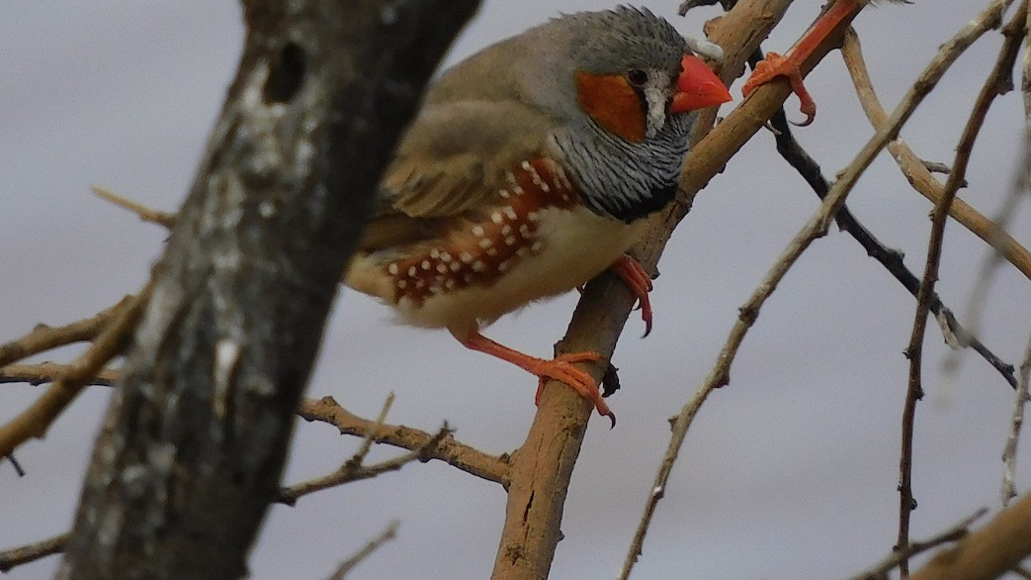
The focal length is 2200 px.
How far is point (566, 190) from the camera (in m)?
0.332
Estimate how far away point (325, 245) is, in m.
0.198
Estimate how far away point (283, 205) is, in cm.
19.6
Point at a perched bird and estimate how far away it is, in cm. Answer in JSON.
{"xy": [533, 177], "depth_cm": 33.6}
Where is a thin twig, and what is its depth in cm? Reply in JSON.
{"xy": [878, 246], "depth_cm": 33.3}
